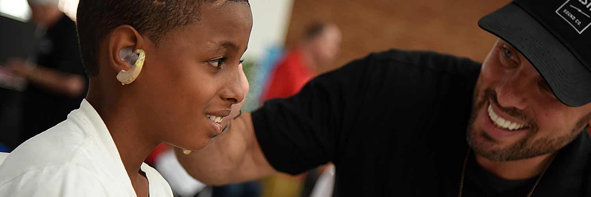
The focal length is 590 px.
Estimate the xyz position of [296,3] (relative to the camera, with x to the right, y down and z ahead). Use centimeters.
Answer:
(1, -104, 639)

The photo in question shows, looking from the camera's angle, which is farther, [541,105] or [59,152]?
[541,105]

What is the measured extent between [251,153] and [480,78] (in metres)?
0.65

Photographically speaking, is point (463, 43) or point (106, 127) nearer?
point (106, 127)

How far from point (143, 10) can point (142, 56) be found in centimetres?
7

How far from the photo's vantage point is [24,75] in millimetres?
2982

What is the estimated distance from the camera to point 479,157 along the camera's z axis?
5.20ft

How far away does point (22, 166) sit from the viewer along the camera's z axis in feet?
2.61

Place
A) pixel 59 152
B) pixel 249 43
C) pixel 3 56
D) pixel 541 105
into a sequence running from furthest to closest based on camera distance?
pixel 249 43, pixel 3 56, pixel 541 105, pixel 59 152

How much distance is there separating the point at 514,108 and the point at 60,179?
103cm

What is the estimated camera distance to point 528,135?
142cm

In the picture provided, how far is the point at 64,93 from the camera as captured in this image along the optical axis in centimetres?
303

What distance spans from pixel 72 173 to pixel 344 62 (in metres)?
5.73

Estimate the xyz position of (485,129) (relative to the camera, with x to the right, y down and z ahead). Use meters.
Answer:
(0.47, 0.08, 1.45)

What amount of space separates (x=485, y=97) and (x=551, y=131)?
17cm

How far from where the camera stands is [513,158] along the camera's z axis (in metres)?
1.46

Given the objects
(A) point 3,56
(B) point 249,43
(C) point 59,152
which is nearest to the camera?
(C) point 59,152

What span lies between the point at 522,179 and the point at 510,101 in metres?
0.29

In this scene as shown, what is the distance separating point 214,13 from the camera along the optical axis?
0.89 meters

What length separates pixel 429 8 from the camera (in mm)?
6223

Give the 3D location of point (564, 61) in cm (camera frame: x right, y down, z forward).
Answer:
(61, -8, 132)

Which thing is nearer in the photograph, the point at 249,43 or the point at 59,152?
the point at 59,152

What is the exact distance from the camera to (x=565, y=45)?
1337mm
